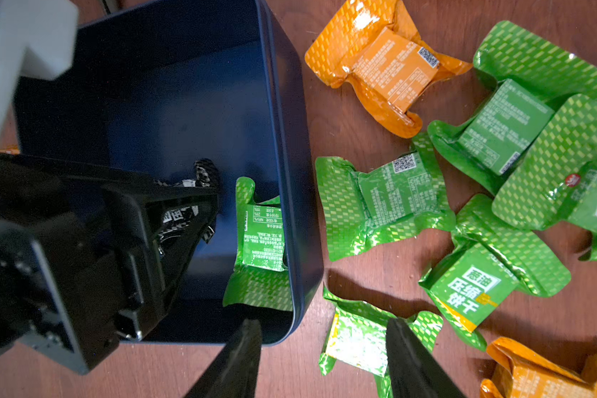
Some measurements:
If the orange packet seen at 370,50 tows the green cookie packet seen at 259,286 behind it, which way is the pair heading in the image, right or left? Right.
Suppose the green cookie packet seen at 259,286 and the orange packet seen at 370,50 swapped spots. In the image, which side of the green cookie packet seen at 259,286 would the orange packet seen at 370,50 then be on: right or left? Left.
